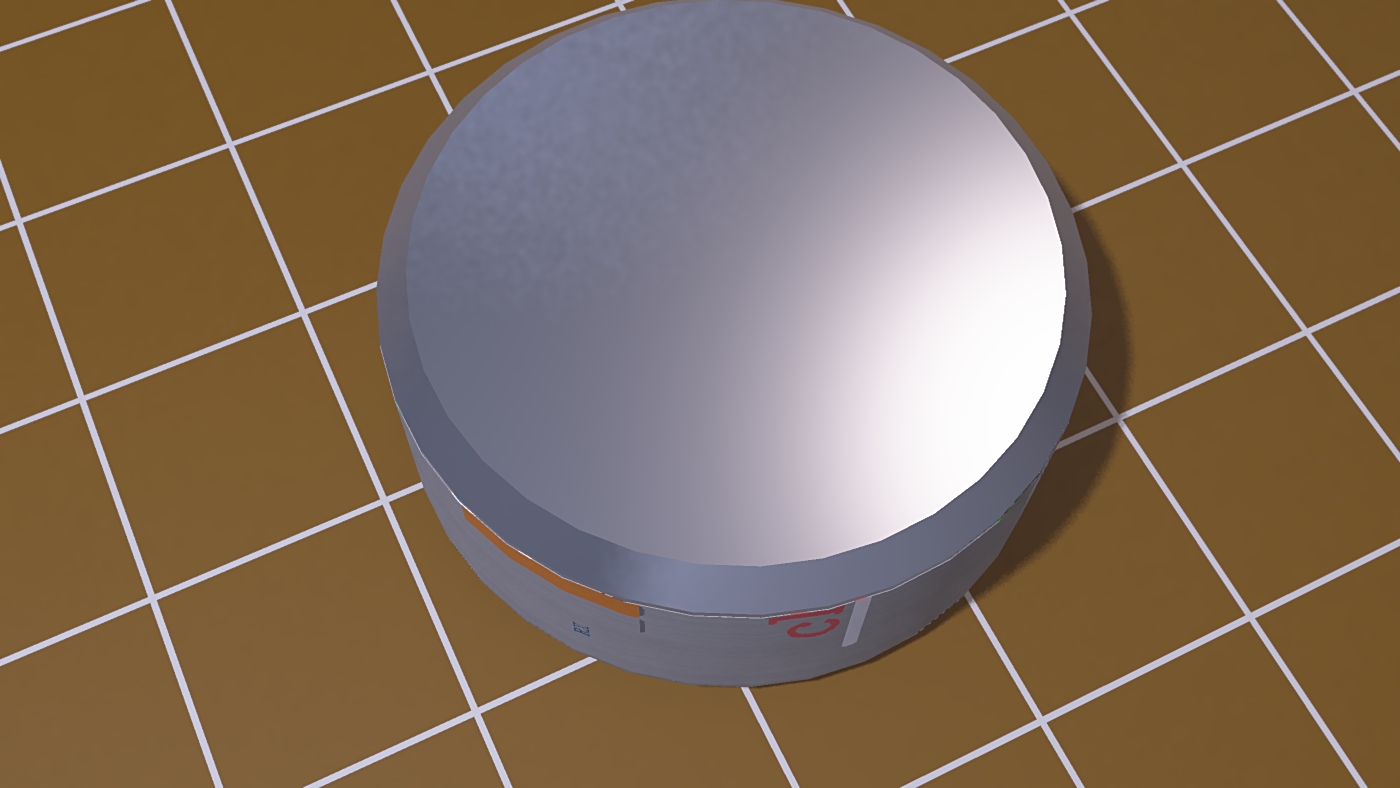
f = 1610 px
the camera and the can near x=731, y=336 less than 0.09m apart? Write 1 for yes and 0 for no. 0
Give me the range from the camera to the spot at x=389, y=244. 0.192m
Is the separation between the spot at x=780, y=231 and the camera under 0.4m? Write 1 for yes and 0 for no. 1
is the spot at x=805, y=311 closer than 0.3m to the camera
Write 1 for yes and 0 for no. 1
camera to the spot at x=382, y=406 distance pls 0.218m
